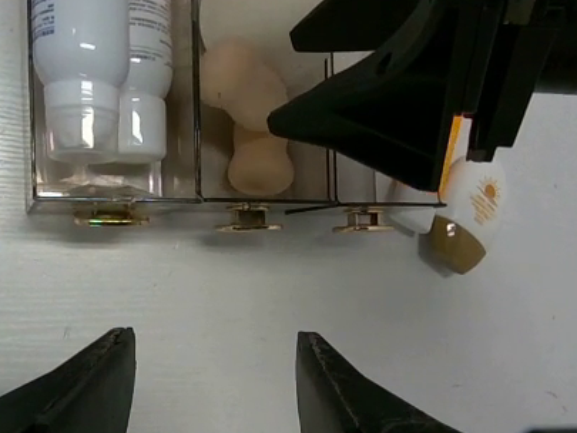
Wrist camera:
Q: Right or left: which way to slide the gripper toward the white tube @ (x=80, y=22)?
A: Left
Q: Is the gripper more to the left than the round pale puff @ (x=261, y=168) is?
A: Yes
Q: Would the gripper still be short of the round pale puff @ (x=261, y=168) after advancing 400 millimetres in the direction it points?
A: No
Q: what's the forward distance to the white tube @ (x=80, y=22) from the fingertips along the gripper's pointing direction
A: ~15.6 centimetres
